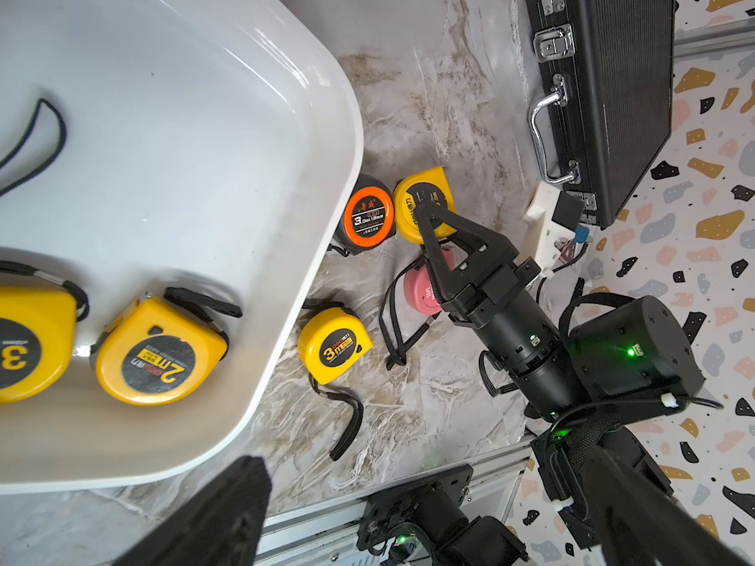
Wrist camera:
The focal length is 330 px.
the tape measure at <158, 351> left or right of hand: Left
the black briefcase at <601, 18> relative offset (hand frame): 17.1 cm to the right, 15.7 cm up and 33.6 cm forward
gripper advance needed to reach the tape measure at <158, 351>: 9.9 cm
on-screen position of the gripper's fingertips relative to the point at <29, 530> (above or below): Above
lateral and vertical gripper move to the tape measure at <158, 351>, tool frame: 16.2 cm to the left and 3.7 cm down
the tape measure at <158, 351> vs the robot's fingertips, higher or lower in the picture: Higher
